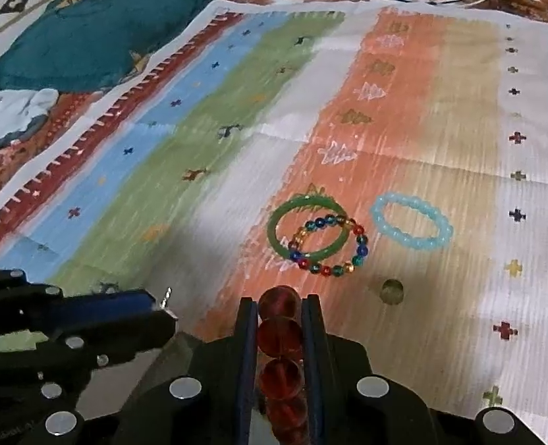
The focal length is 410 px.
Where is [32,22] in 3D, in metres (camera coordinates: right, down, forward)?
(-0.593, -0.484, 0.770)

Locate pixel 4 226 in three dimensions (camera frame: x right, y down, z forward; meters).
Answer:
(-0.346, 0.007, 0.438)

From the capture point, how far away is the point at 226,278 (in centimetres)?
33.9

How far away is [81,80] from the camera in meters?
0.663

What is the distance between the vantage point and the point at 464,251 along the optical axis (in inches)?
12.09

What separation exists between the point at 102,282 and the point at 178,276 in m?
0.080

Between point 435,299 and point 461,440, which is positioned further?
point 435,299

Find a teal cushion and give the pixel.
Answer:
[129,15]

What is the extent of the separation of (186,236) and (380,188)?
18.9 cm

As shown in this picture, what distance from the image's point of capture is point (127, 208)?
0.426 m

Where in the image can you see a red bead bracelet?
(280,354)

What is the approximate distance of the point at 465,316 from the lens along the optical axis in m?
0.270

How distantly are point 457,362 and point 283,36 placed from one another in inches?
23.21

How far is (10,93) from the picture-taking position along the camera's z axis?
67.1 centimetres

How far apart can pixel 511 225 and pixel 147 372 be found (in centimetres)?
30.9

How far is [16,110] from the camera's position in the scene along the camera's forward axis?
0.639 metres

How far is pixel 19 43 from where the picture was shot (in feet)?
2.290

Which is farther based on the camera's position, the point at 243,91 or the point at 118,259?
the point at 243,91
